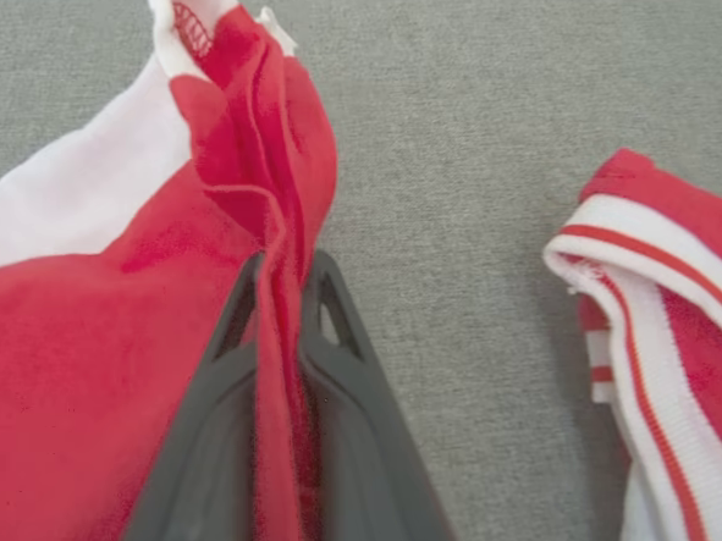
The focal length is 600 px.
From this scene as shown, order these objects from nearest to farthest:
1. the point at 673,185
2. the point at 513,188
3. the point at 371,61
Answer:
the point at 673,185 → the point at 513,188 → the point at 371,61

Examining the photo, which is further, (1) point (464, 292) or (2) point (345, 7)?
(2) point (345, 7)

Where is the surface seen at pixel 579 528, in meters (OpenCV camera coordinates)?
(0.053, 0.064, 0.153)

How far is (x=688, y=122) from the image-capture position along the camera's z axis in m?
0.233

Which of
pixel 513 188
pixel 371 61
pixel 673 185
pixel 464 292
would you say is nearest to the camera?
pixel 673 185

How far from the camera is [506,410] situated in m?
0.164

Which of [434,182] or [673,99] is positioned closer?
[434,182]

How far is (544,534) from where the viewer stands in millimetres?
151

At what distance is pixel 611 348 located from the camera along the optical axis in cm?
14.2

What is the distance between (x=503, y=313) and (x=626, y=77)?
0.416 feet

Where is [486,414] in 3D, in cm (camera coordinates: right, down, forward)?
(3.3, 3.8, 16.3)

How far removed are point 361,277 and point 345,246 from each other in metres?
0.012

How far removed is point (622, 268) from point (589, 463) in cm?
5.4

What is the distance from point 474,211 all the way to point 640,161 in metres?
0.056

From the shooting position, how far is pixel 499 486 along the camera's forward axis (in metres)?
0.155

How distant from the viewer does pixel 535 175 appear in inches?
8.18

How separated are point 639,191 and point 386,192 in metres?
0.076

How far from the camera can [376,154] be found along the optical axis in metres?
0.203

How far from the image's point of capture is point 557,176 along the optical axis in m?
0.209

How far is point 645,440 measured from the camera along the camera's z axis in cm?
13.7

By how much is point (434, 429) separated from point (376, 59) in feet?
0.469

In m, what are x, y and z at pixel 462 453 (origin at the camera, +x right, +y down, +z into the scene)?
(0.026, 0.047, 0.157)

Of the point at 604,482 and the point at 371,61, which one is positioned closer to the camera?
the point at 604,482
